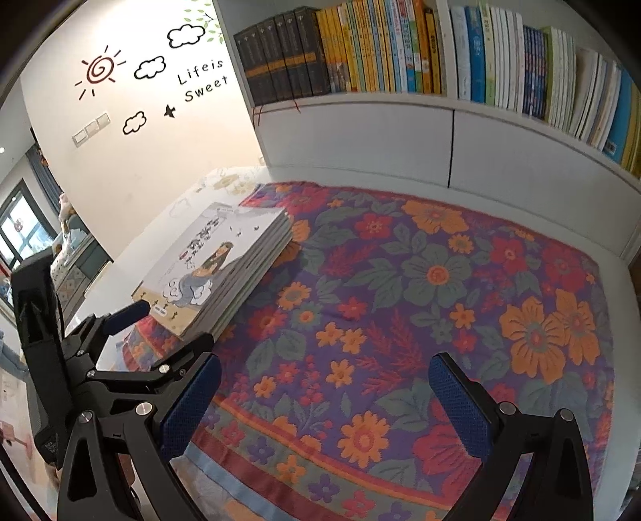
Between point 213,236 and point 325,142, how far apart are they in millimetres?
352

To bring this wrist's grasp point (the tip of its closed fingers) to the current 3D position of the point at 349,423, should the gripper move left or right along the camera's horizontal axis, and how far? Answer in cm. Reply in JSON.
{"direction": "right", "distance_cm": 2.4}

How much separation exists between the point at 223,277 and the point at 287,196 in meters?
0.283

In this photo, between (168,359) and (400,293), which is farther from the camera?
(400,293)

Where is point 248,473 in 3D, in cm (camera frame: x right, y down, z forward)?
(-7.7, 19.4, 19.0)

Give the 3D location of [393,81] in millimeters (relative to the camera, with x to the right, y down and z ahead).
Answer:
(140, -408, 360)

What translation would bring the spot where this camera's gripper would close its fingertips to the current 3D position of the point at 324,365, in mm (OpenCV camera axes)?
(0, 53, 129)

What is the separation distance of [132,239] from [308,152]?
53.13 inches

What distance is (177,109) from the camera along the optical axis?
3.695 feet

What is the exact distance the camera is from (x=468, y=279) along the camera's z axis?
28.7 centimetres

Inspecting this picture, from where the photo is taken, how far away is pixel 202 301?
25.8cm

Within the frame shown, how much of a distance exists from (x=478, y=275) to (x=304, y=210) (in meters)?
0.314

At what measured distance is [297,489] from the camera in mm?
175

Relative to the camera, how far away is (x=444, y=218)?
37.1 centimetres

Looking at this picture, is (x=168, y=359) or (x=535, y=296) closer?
(x=168, y=359)

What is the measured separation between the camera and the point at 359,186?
49.2 centimetres

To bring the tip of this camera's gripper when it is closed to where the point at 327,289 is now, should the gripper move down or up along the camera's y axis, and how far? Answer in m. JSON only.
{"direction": "up", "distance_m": 0.028}

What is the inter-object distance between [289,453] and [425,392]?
0.489ft

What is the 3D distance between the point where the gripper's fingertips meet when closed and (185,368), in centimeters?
9.2

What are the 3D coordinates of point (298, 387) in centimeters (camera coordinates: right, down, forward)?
(-2.7, 11.1, 24.7)

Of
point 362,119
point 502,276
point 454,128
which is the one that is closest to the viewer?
point 502,276

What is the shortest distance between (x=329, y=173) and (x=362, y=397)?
0.502 metres

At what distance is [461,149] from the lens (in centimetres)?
36.8

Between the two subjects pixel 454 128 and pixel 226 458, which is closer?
pixel 226 458

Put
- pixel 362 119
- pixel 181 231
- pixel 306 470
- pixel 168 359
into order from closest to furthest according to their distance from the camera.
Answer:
pixel 168 359, pixel 306 470, pixel 362 119, pixel 181 231

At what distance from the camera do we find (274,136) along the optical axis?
562 mm

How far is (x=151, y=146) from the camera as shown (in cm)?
109.6
